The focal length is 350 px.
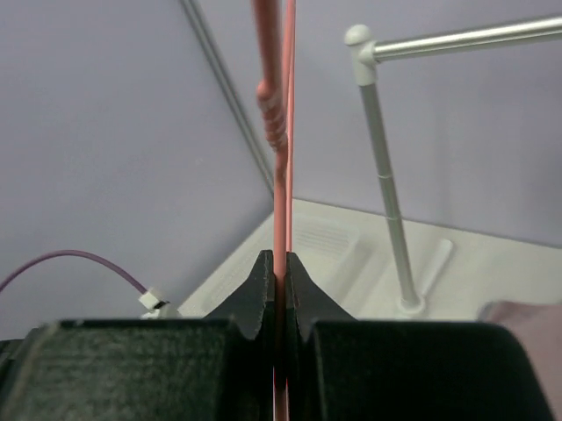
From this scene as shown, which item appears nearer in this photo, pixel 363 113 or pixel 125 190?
pixel 363 113

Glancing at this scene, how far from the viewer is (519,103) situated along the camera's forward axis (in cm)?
55.1

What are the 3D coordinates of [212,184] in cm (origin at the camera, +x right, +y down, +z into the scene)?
(-21.1, -8.6, 100.1)

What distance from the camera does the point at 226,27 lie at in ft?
2.733

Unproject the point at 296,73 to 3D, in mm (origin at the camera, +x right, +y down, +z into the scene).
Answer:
(27, -328, 796)

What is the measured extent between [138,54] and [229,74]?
0.243 m

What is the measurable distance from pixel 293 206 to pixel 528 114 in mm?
681

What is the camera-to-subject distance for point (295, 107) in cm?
87.0

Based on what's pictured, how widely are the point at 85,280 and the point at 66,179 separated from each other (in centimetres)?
23.8

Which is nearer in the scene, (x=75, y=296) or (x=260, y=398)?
(x=260, y=398)

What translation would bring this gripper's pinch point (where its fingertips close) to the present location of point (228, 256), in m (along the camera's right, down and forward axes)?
(-0.175, 0.115, 0.943)

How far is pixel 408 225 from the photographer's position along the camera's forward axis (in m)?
0.852

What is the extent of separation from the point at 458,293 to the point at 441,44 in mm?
499

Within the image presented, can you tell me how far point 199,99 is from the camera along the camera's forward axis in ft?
3.029

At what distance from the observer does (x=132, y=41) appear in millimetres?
775

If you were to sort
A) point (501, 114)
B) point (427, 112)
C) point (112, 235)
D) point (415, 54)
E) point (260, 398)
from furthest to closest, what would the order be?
point (112, 235) → point (427, 112) → point (501, 114) → point (415, 54) → point (260, 398)

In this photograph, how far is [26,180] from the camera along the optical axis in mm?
680

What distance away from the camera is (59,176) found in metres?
0.720

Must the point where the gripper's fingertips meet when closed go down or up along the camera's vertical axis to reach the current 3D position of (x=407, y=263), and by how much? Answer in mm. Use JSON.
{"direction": "down", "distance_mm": 66}

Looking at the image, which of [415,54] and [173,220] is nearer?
[415,54]

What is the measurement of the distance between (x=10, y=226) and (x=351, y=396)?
33.43 inches

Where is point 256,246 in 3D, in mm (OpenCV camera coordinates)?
(-72, 85, 901)

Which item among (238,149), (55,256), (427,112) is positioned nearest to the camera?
(427,112)

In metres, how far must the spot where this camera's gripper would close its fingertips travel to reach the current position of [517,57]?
0.565

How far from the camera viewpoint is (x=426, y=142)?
0.704 meters

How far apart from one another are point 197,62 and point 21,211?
21.22 inches

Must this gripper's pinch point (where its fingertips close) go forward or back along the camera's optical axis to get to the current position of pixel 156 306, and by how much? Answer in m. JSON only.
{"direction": "forward", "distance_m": 0.254}
